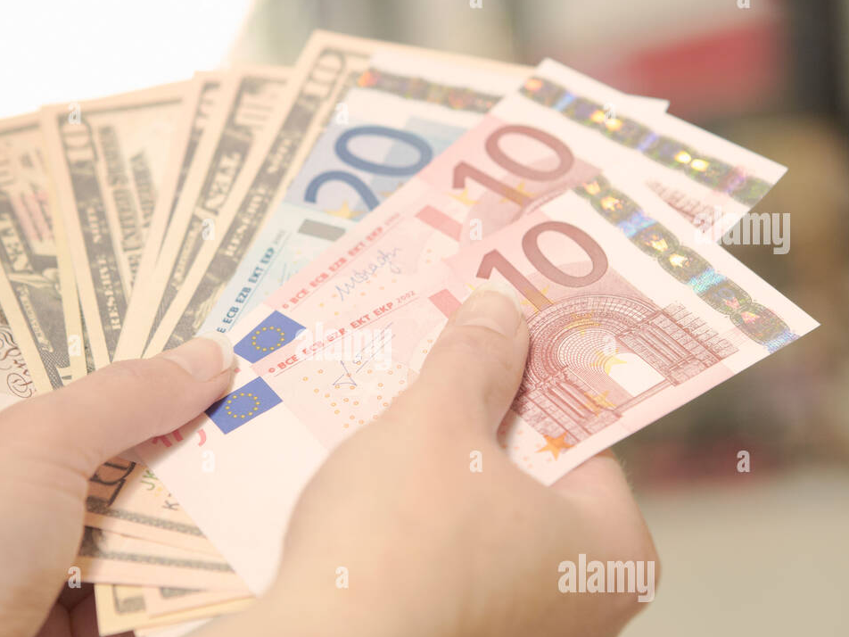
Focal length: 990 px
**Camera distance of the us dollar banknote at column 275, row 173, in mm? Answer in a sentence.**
The depth is 226 millimetres.

